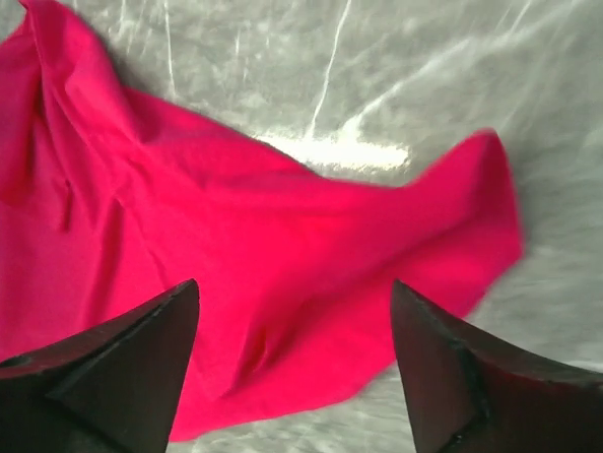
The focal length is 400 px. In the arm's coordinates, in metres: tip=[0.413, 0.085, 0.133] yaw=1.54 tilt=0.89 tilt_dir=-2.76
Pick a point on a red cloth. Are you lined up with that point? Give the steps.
Red cloth: at (117, 195)
Spot straight below the gripper: (373, 259)
Gap right in the image ≈ -0.231 m
Gap up in the image ≈ 0.043 m
Image right, in the arm's axes = (cos(yaw), sin(yaw)) = (cos(1.54), sin(1.54)) = (0.031, 1.000)
Image up, in the arm's axes = (-sin(yaw), cos(yaw)) = (-1.000, 0.031)
Move = gap right · image right + gap up · image up = -0.231 · (0.031, 1.000) + 0.043 · (-1.000, 0.031) = (-0.050, -0.230) m
New position = tip + move = (0.413, 0.085) + (-0.050, -0.230) = (0.363, -0.145) m
Distance to move = √((-0.050)² + (-0.230)²) = 0.235 m
Lined up (within 0.02 m)? 0.235 ≥ 0.02, so no
